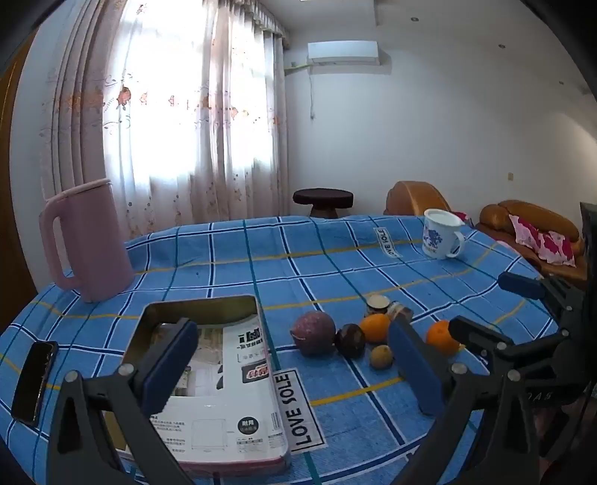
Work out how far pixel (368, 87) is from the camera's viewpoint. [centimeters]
192.6 cm

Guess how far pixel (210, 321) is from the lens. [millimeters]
282 mm

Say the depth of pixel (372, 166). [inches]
90.4 in

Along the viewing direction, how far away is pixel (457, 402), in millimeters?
45 mm

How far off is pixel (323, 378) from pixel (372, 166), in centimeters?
251.9 cm

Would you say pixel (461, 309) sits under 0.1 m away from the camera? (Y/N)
N

